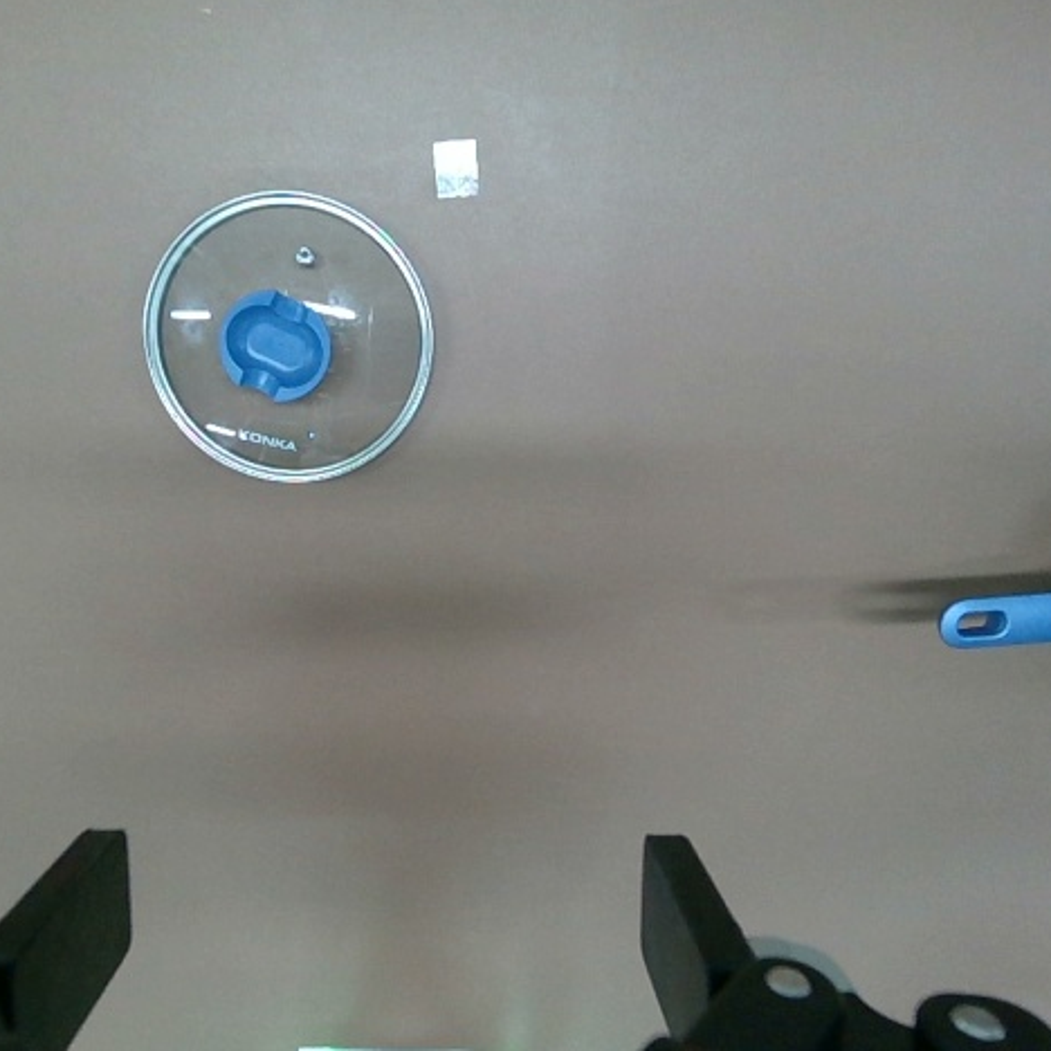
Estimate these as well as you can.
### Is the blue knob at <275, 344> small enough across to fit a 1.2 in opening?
no

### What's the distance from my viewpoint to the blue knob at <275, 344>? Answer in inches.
18.9

